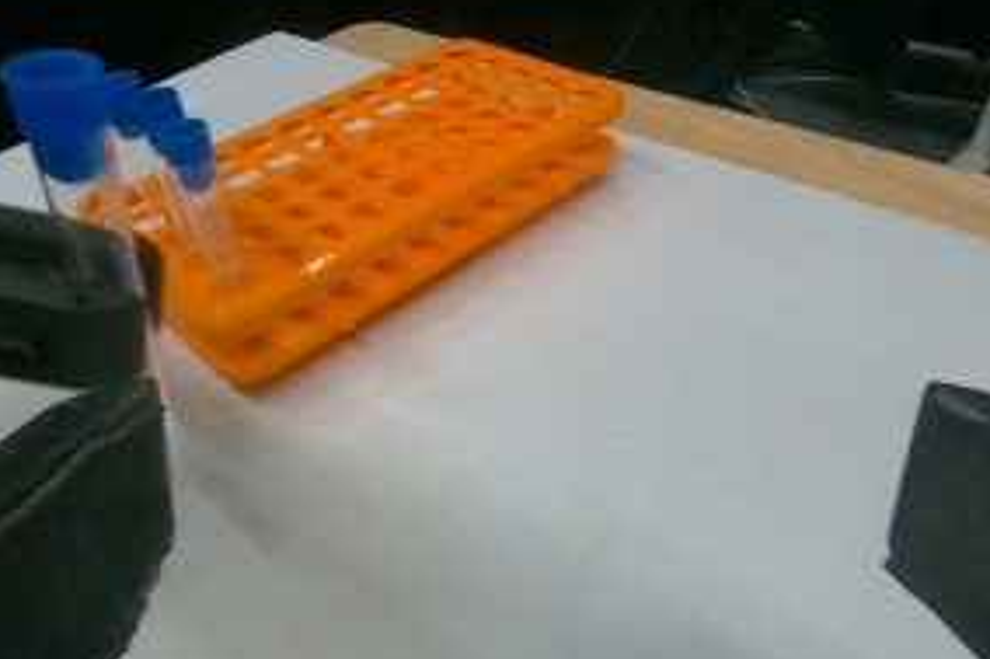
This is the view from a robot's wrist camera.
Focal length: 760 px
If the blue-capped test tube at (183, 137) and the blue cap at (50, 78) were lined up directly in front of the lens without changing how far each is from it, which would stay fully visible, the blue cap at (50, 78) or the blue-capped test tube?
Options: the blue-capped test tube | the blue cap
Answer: the blue cap
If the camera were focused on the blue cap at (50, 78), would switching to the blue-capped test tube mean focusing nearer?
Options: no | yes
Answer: no
